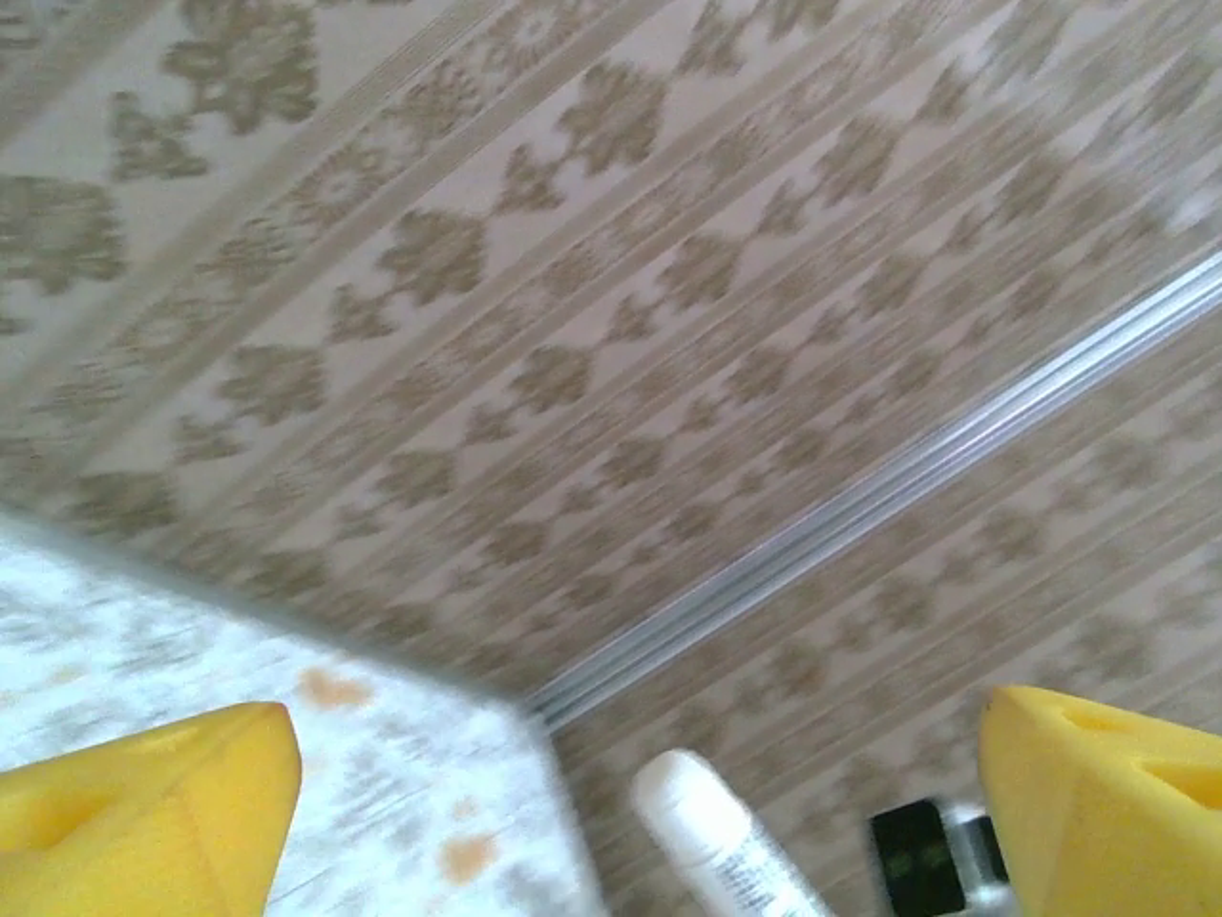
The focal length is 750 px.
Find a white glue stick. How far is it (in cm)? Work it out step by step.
Pixel: (715, 841)
Edge pixels: (685, 882), (759, 824)
Apparent size = sqrt((759 - 685)^2 + (882 - 824)^2) = 94 px
Actual size ≈ 2.6 cm
Depth = focal length * actual size / apparent size = 750 * 2.6 / 94 = 20.7 cm
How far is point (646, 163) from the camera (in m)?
0.472
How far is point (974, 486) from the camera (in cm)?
83.2
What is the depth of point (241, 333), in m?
0.448
